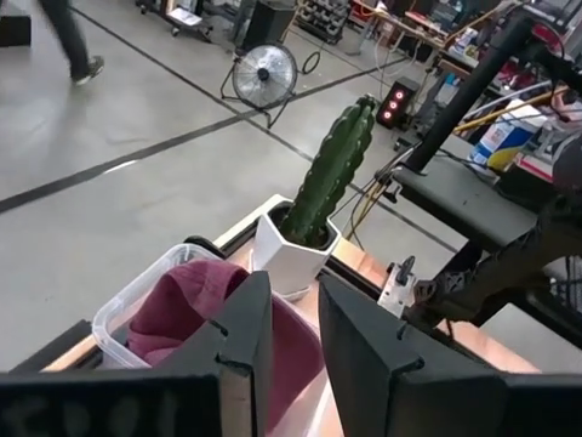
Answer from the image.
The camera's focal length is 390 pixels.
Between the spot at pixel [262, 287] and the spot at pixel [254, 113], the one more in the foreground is the spot at pixel [262, 287].
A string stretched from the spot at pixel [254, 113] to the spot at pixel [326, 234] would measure 108.0 in.
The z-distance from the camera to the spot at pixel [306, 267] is 26.0 in.
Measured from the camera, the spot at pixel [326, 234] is 27.3 in away.
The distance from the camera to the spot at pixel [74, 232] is 64.1 in.
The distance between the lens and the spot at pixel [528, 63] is 33.2 in.
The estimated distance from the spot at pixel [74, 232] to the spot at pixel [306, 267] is 53.6 in.
